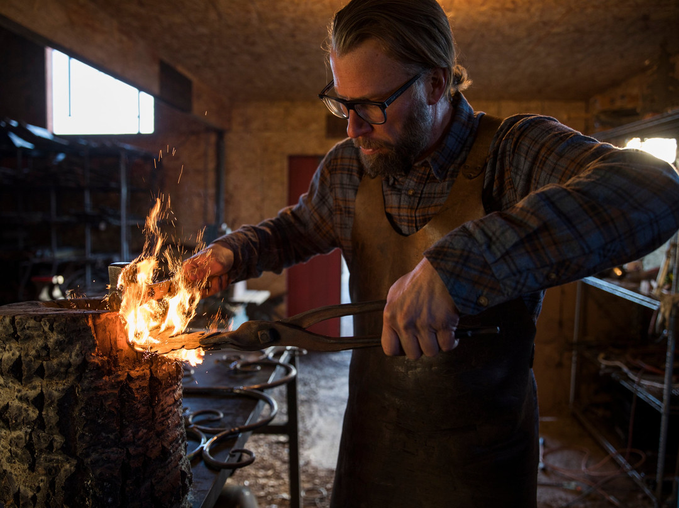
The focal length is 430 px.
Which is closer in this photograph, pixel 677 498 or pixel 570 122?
pixel 677 498

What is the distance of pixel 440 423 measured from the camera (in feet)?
4.27

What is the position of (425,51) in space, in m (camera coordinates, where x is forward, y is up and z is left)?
(1.23, 0.58, -0.25)

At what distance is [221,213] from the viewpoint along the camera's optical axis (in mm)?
6062

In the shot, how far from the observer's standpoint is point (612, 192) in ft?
2.71

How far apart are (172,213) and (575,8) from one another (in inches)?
207

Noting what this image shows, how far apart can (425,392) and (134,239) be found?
669 centimetres

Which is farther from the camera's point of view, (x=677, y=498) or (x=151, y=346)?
(x=677, y=498)

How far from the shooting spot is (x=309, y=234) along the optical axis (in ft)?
5.86

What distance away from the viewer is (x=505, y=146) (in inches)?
48.7

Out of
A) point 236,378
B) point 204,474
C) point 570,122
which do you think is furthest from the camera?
point 570,122

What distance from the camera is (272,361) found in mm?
2234

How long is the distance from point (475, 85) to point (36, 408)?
5319 mm

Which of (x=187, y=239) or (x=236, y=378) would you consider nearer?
(x=236, y=378)

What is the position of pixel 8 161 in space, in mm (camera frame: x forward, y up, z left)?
(7438, 1590, 5715)

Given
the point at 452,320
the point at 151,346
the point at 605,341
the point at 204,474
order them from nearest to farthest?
the point at 452,320
the point at 151,346
the point at 204,474
the point at 605,341

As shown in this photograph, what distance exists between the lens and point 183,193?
6.29 meters

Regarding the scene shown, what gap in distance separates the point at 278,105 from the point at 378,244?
5077 millimetres

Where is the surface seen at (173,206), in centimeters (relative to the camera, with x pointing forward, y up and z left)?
(649, 71, 250)

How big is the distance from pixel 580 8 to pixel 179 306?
3.41 metres

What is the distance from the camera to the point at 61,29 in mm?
2744

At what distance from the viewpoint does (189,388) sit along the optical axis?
188cm

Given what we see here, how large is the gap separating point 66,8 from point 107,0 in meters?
0.31
